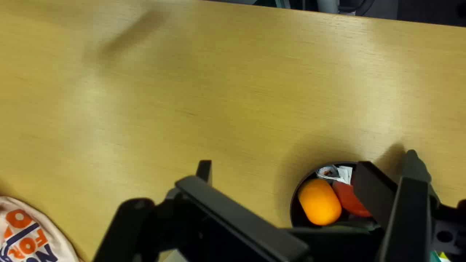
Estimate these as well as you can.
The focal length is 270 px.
Looking at the gripper camera image, is the orange at pixel (321, 205) wider than 10 centimeters? (Y/N)

N

Imagine sliding the black bowl at pixel (300, 221) to where the orange at pixel (321, 205) is: how far left/right, up/down and forward/back does it go, by the camera's axes? Answer in centimeters.

1.4 centimeters to the right / 5.2 centimeters up / 7.8 centimeters back

